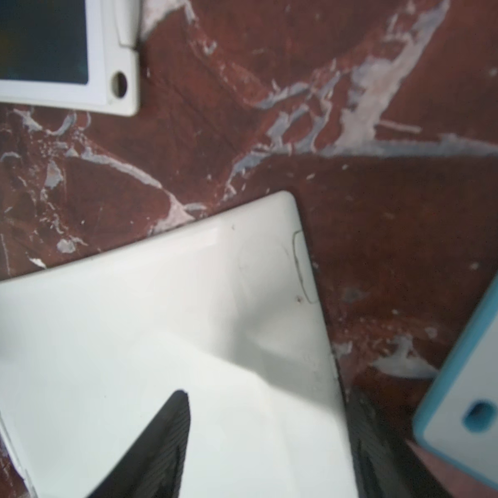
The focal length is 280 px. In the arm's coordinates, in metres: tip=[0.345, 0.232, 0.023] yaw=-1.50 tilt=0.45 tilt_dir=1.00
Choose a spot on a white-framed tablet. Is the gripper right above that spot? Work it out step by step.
White-framed tablet: at (36, 52)
Where the gripper would land: (278, 386)
Offset right in the picture ≈ -0.101 m
Offset up in the picture ≈ 0.116 m
Picture right, in the arm's axes = (cos(yaw), sin(yaw)) = (cos(-1.50), sin(-1.50)) = (0.071, -0.997)
Picture up, in the arm's axes = (-sin(yaw), cos(yaw)) = (0.997, 0.071)
Move = offset right * picture right + offset up * picture up = -0.101 * (0.071, -0.997) + 0.116 * (0.997, 0.071) = (0.108, 0.109) m
Target = tip + move = (0.345, 0.232) + (0.108, 0.109) = (0.453, 0.341) m
Length of the move = sqrt(0.108^2 + 0.109^2) = 0.153 m
Lined up (within 0.02 m)? 0.153 >= 0.02, so no
